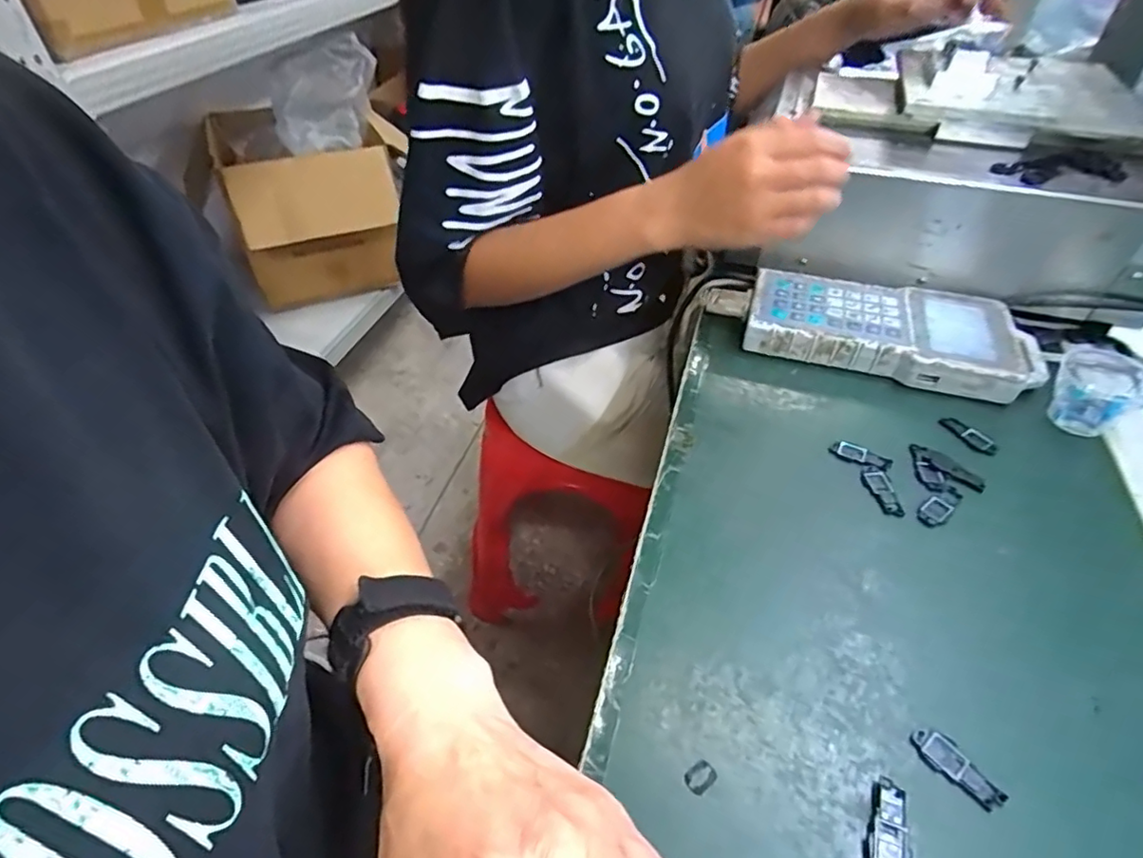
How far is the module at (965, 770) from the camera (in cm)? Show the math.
Opposite edges: (916, 731), (999, 806)
Actual size ~ 5.2 cm
Size in the image = sqrt((999 - 916)**2 + (806 - 731)**2) = 112 px
Focal length ~ 600 px
Depth = focal length * actual size / size in the image = 600 * 5.2 / 112 = 27.9 cm
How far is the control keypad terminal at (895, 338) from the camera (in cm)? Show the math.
Opposite edges: (747, 309), (1046, 364)
Actual size ~ 25.4 cm
Size in the image = sqrt((1046 - 747)**2 + (364 - 309)**2) = 304 px
Depth = focal length * actual size / size in the image = 600 * 25.4 / 304 = 50.1 cm
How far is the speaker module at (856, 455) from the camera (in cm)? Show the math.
Opposite edges: (830, 446), (891, 465)
Actual size ~ 4.5 cm
Size in the image = sqrt((891 - 830)**2 + (465 - 446)**2) = 64 px
Depth = focal length * actual size / size in the image = 600 * 4.5 / 64 = 42.2 cm
